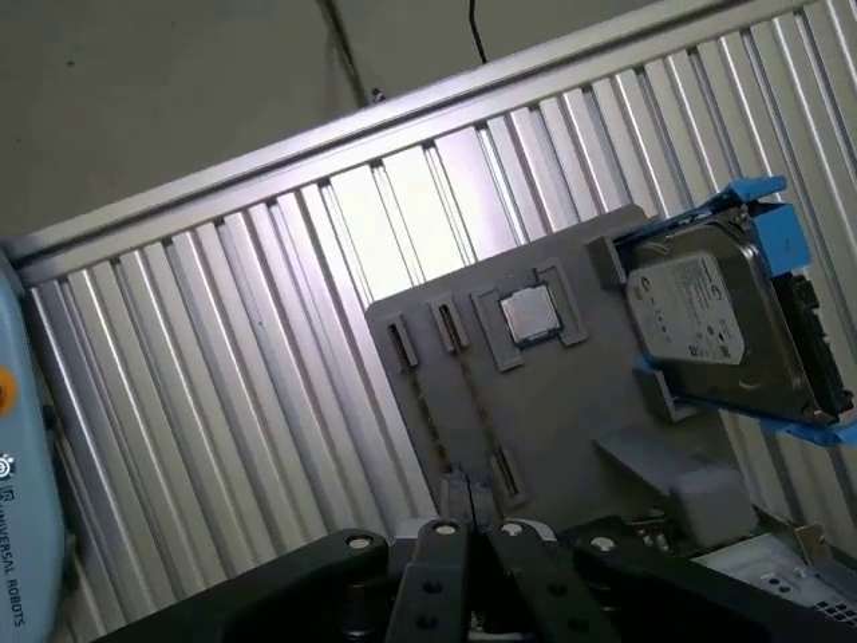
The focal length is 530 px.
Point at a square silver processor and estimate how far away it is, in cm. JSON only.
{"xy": [528, 308], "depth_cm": 35.4}
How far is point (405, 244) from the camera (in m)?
0.373
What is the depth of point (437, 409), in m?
0.366
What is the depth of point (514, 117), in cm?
37.1
